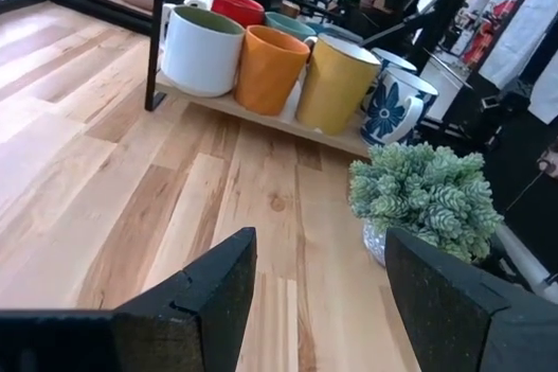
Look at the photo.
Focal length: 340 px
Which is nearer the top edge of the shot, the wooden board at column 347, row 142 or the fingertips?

The wooden board at column 347, row 142.

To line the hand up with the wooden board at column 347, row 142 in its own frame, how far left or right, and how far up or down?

Right: 6.9cm; down: 6.2cm.

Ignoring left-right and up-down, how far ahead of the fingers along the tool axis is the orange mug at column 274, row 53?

Roughly 35.8cm.

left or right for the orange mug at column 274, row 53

Left.

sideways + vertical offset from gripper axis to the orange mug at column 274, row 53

Left: 3.6cm; up: 6.3cm.

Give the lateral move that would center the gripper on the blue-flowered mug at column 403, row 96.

Right: 13.8cm.

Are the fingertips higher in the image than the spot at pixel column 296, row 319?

Yes.

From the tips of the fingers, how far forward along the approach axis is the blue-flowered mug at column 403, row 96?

Roughly 38.5cm.

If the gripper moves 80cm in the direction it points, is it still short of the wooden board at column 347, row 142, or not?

No.

